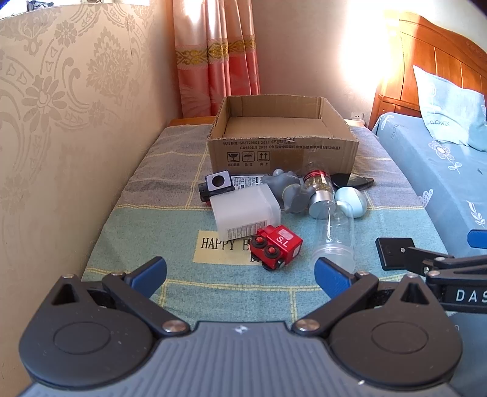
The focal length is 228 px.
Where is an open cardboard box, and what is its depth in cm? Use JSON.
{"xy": [282, 149], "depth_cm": 34.9}
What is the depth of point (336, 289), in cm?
10.5
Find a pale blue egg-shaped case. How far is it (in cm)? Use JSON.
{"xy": [350, 201], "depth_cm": 31.2}
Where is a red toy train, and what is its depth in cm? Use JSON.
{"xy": [275, 245], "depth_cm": 26.0}
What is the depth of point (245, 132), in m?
0.487
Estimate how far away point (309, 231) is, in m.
0.305
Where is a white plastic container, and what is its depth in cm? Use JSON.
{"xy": [245, 213], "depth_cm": 28.3}
